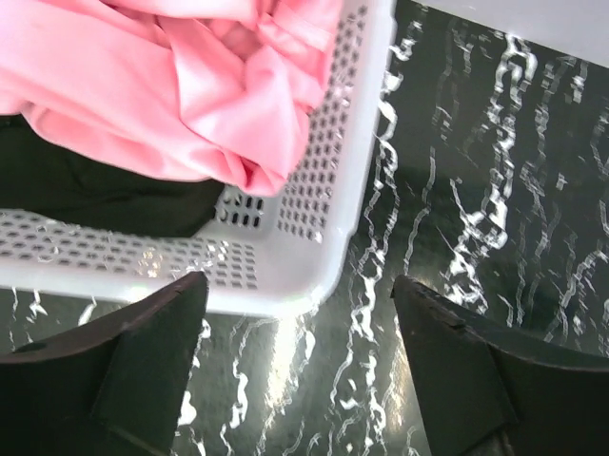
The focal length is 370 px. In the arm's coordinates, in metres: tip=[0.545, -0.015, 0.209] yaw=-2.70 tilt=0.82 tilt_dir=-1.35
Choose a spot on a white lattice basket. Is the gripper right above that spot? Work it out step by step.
White lattice basket: pixel (269, 256)
Going straight down, the gripper lands at: (255, 239)
Error right in the image ~ 0.009 m
Error up in the image ~ -0.011 m
Image right, in the arm's axes = (cos(yaw), sin(yaw)) = (cos(-2.70), sin(-2.70)) = (-0.904, -0.427)
Image up, in the arm's axes = (-sin(yaw), cos(yaw)) = (0.427, -0.904)
Move = error right * image right + error up * image up = 0.009 * (-0.904, -0.427) + (-0.011) * (0.427, -0.904) = (-0.013, 0.006) m
New position = tip + move = (0.545, -0.015) + (-0.013, 0.006) = (0.532, -0.009) m
Distance to move = sqrt((-0.013)**2 + 0.006**2) = 0.014 m
Lined up (within 0.02 m)? 0.014 < 0.02, so yes
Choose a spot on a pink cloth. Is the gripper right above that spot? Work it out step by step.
Pink cloth: pixel (162, 89)
Going straight down, the gripper lands at: (255, 239)
Error right in the image ~ -0.069 m
Error up in the image ~ 0.108 m
Image right, in the arm's axes = (cos(yaw), sin(yaw)) = (cos(-2.70), sin(-2.70)) = (-0.904, -0.427)
Image up, in the arm's axes = (-sin(yaw), cos(yaw)) = (0.427, -0.904)
Move = error right * image right + error up * image up = -0.069 * (-0.904, -0.427) + 0.108 * (0.427, -0.904) = (0.108, -0.068) m
New position = tip + move = (0.545, -0.015) + (0.108, -0.068) = (0.653, -0.083) m
Distance to move = sqrt(0.108**2 + (-0.068)**2) = 0.128 m
Lined up (within 0.02 m)? 0.128 >= 0.02, so no
